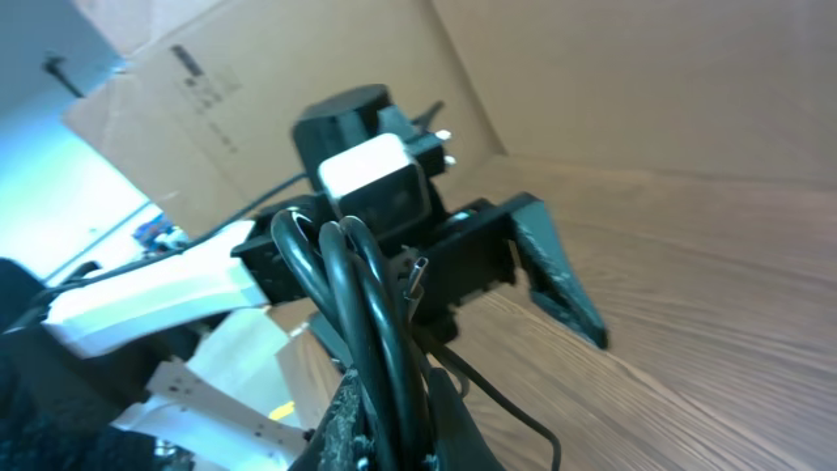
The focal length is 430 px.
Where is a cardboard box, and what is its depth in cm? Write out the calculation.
Location: (187, 119)
Edges: (85, 139), (460, 68)
Span in the image = √((460 - 85)² + (139 - 68)²) = 382 px
Physical span ≈ 88.7 cm
Depth = focal length · physical span / span in the image = 430 · 88.7 / 382 = 99.8 cm
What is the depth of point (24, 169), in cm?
321.4
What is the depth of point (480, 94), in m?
1.148
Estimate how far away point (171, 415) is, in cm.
42.2
